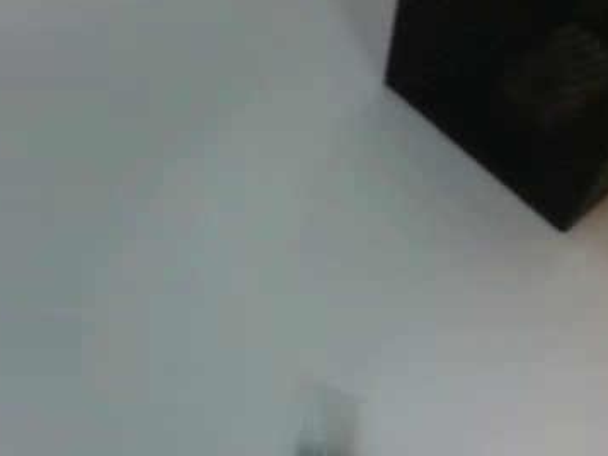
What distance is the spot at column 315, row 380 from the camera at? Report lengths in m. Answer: I'd say 0.277 m.
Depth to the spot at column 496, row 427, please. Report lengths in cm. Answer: It's 27.2 cm away.
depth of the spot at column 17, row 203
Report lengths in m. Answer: It's 0.298 m away.
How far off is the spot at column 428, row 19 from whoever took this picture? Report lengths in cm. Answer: Estimated at 27.9 cm.
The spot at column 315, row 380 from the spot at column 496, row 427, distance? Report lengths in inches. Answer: roughly 1.9 in
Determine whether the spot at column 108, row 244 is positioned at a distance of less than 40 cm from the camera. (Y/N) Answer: Y.
